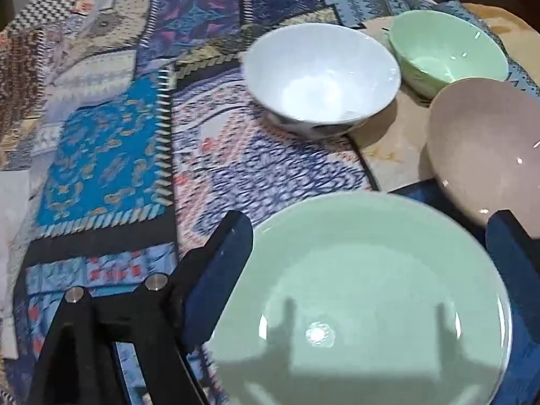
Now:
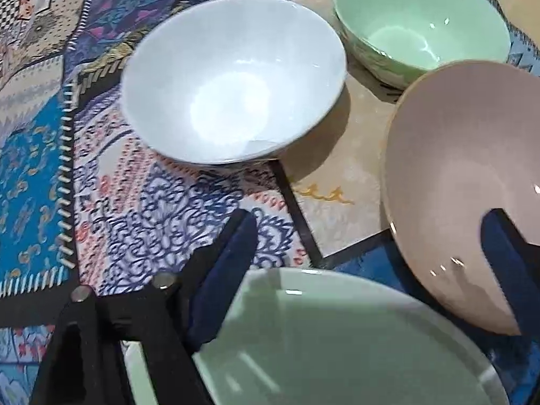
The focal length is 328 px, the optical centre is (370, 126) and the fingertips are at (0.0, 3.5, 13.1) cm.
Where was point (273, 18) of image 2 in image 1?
[347, 41]
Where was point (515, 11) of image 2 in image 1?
[515, 49]
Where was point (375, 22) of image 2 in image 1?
[418, 51]
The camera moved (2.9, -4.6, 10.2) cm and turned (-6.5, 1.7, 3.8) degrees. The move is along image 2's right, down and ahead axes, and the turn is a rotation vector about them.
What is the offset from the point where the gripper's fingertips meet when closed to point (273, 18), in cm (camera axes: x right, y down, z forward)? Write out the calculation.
Match in image 1: (347, 41)
Lens distortion: too large to triangulate
Depth ~ 22.6 cm
Right of the camera ~ -7.1 cm
Down from the camera ~ -8.0 cm
From the fingertips = (right, down, depth) - fingertips = (-7.1, -8.0, 22.6) - (0.0, 3.5, 13.1) = (-7.1, -11.5, 9.5) cm
Between the fingers? no
